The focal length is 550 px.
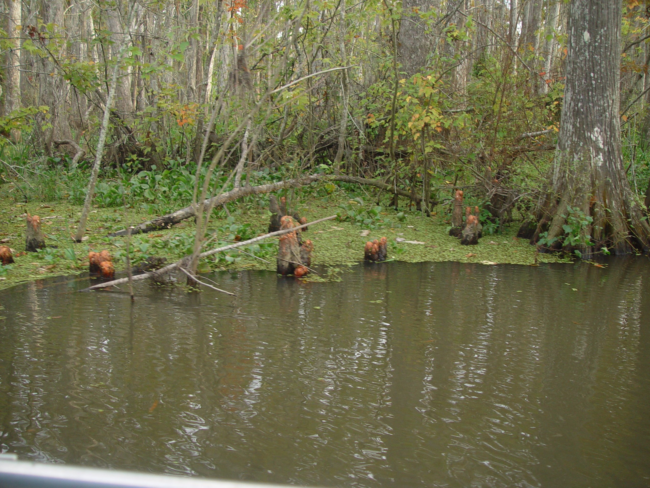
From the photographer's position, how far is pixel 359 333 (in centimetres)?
362

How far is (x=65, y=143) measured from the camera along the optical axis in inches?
411

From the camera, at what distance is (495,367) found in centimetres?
310

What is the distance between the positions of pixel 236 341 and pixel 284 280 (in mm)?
1628

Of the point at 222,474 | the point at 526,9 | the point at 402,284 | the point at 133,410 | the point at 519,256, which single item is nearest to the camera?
the point at 222,474

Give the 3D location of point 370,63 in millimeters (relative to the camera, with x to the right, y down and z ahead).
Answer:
(722, -2852, 8633)

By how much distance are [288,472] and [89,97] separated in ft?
24.6

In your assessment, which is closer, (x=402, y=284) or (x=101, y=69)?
(x=402, y=284)

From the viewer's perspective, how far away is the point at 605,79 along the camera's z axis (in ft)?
20.5

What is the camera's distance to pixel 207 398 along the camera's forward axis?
8.71ft

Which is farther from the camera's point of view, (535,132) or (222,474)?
(535,132)

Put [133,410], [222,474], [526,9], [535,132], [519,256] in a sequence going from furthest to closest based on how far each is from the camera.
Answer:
[526,9] > [535,132] > [519,256] > [133,410] > [222,474]

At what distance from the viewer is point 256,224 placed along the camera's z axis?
6906mm

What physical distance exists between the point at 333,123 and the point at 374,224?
2.64 meters

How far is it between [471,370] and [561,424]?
62 centimetres

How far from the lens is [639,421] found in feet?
8.29

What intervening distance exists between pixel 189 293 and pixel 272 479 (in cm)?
264

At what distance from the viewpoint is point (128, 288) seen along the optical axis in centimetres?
461

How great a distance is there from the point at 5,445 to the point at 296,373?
1.38 metres

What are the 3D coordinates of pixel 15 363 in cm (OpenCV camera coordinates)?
(-170, 66, 299)

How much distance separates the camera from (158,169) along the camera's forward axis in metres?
9.38

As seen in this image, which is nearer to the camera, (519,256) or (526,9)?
(519,256)

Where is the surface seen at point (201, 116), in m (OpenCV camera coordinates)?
(-1.94, -2.01, 8.61)
